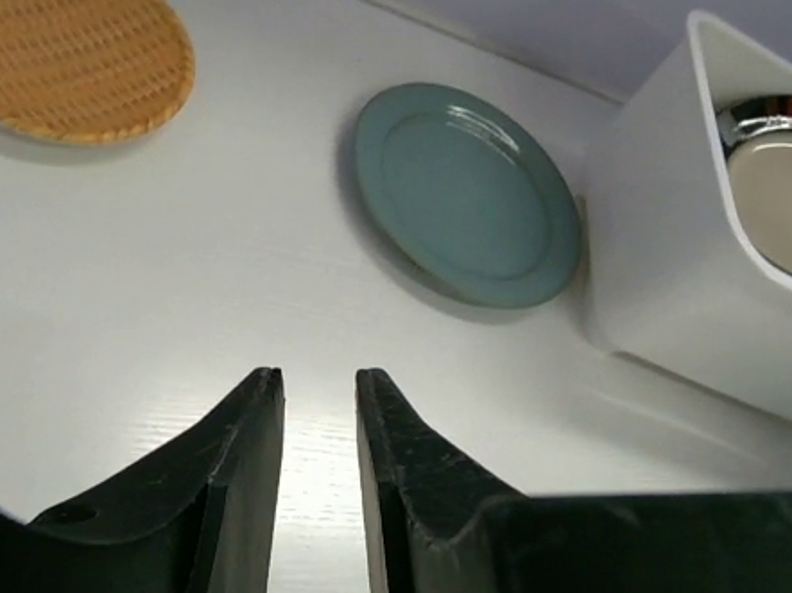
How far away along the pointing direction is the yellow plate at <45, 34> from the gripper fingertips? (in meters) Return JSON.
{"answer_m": 0.357}
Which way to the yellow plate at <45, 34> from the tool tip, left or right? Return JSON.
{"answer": "left"}
